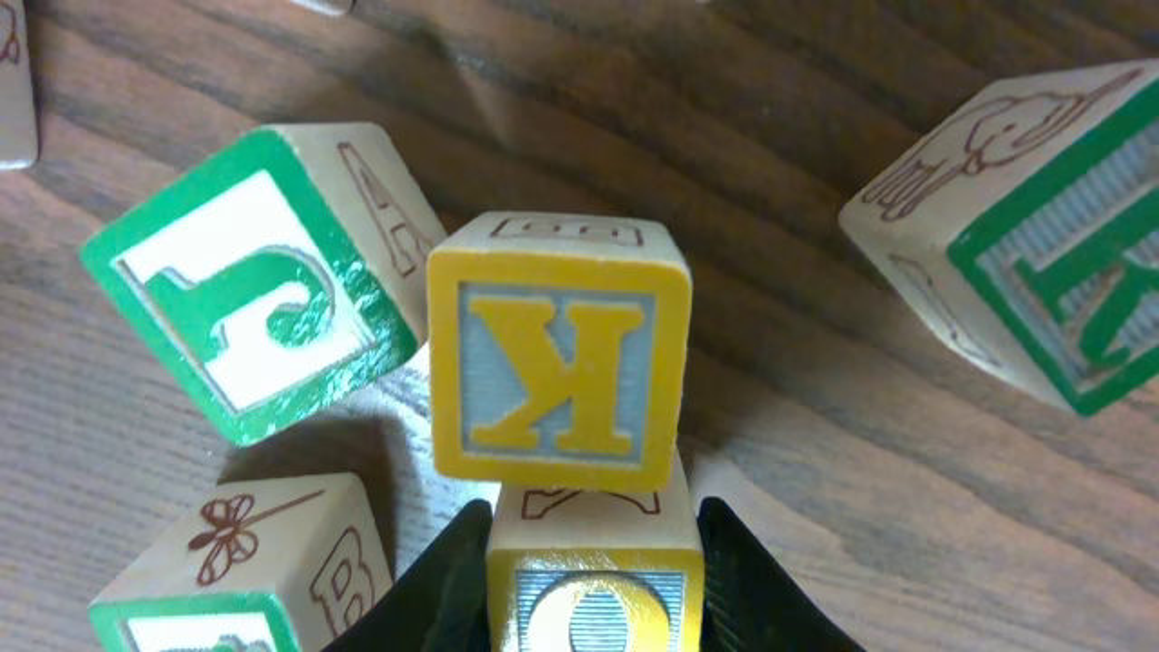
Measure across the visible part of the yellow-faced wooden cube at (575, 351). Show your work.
Physical size ≈ 3.0 cm
Edges: (431, 342), (684, 358)
Size in pixels = √((684 − 431)² + (358 − 342)²) = 254 px
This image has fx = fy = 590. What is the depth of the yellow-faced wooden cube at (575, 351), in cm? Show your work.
Depth = focal length × physical size / size in pixels = 590 × 3.0 / 254 = 7.0 cm
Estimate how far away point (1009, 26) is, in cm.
8.3
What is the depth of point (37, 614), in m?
0.125
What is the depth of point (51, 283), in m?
0.101
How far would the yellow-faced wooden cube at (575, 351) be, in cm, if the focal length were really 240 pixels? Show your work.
Depth = focal length × physical size / size in pixels = 240 × 3.0 / 254 = 2.8 cm
